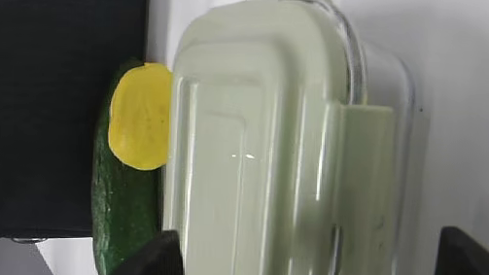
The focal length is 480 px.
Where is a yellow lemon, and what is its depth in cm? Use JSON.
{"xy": [141, 96], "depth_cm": 30.2}
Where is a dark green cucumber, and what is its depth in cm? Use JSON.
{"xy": [124, 192], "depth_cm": 34.6}
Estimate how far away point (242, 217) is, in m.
0.157
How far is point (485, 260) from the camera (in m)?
0.099
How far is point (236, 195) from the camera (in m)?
0.160
